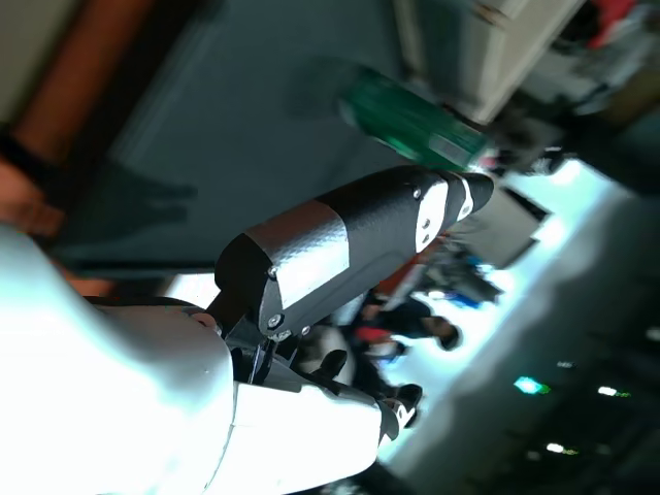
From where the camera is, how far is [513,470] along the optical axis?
402.8 centimetres

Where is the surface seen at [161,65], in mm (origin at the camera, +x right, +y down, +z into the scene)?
(-81, -87, 189)

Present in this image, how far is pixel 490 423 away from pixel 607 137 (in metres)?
3.10

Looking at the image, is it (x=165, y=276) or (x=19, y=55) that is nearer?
(x=19, y=55)

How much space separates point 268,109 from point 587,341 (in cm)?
464.6

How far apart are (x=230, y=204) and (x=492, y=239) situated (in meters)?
2.06

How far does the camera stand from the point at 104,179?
7.99 inches

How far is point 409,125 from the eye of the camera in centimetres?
33.2

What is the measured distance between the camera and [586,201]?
4.13 metres

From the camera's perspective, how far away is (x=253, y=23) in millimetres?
217

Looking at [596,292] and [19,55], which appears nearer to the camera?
[19,55]

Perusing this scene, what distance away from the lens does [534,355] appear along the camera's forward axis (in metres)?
4.08

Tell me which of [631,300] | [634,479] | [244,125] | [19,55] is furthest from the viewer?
[631,300]

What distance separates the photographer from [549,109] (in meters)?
3.78

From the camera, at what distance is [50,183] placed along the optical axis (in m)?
0.18

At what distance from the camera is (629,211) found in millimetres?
4076

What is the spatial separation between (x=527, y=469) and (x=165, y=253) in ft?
15.30

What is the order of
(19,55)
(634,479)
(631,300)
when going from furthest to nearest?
1. (631,300)
2. (634,479)
3. (19,55)

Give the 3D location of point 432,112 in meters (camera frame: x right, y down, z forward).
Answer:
(0.081, -0.112, 0.331)

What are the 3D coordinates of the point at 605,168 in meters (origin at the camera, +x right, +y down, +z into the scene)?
(2.905, -0.869, 4.285)

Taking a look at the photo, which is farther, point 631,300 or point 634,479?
point 631,300

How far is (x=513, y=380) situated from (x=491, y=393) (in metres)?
0.26

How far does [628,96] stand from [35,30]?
15.069 feet
